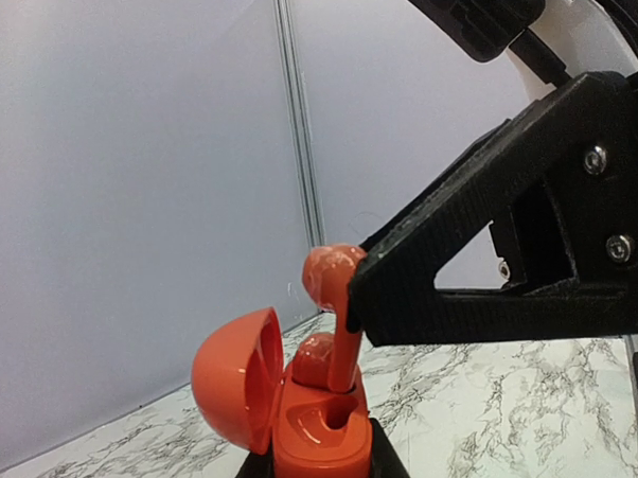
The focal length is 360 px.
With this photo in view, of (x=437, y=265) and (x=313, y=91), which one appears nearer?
(x=437, y=265)

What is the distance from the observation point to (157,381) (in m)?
0.594

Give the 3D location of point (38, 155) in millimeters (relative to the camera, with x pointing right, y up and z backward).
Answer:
(-450, 138, -444)

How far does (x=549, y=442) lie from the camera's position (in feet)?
1.027

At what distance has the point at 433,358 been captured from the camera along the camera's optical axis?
0.580 m

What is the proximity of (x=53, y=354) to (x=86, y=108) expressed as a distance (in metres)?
0.416

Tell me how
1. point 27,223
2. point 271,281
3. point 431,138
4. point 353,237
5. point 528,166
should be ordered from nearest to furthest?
point 528,166
point 27,223
point 431,138
point 271,281
point 353,237

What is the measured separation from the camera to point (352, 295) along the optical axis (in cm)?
6.8

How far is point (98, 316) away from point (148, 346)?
0.114 meters

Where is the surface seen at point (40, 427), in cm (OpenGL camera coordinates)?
(-45.9, -30.7, -40.7)

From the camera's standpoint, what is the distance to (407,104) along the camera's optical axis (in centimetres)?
71.8

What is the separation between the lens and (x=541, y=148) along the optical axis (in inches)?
2.43

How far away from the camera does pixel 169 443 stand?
43.1 centimetres

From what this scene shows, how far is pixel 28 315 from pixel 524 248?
0.624 metres

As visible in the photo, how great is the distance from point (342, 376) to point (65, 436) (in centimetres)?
64.3

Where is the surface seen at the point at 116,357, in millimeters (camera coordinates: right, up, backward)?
(-356, -206, -535)

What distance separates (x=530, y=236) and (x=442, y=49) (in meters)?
0.693

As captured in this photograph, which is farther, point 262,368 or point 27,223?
point 27,223

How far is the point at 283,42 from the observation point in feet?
2.826

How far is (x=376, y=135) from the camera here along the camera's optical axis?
783 millimetres

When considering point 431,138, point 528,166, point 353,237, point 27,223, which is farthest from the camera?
point 353,237

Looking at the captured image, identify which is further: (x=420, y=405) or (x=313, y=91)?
(x=313, y=91)

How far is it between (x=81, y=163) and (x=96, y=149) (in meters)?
0.039
